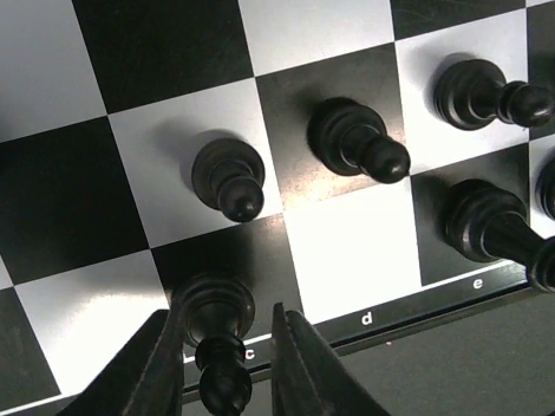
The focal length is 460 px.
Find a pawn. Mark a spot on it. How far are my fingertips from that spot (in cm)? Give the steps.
Where the fingertips would meet: at (229, 333), depth ≈ 9.6 cm
Pawn: at (475, 96), depth ≈ 9.7 cm
Ahead = object depth - fingertip depth = 9.7 - 9.6 = 0.1 cm
Right of the fingertips ≈ 5.2 cm
Down from the fingertips ≈ -4.9 cm
Straight-line distance = √(ahead² + right² + down²) = √(0.1² + 5.2² + (-4.9)²) = 7.1 cm
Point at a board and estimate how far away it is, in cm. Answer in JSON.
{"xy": [115, 28], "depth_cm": 9.0}
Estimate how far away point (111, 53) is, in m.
0.092
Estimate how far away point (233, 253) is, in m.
0.108
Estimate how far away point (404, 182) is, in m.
0.110
